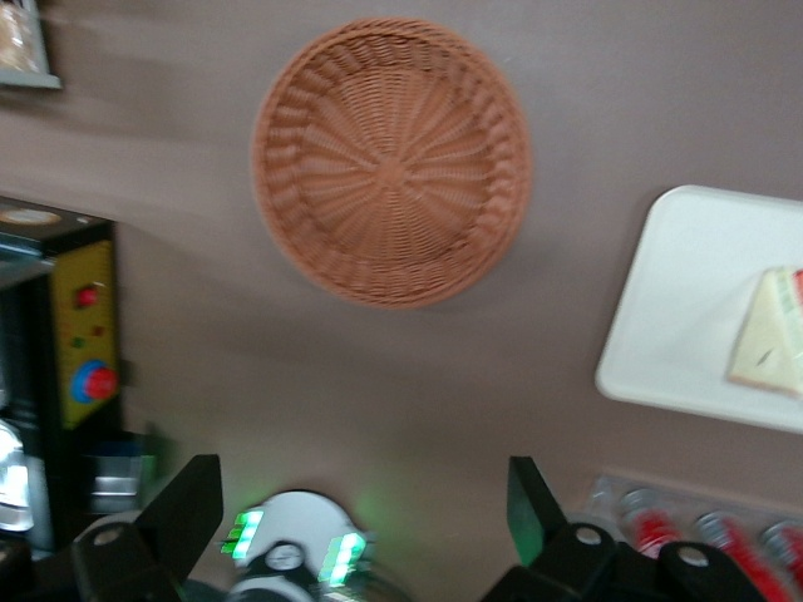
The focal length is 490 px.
Query: Give a pixel on the basket, and its distance along the optical axis in mm.
Result: column 390, row 159, 539 mm
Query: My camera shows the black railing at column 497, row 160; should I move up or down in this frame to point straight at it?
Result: I'd need a view that shows the black railing, and this one doesn't.
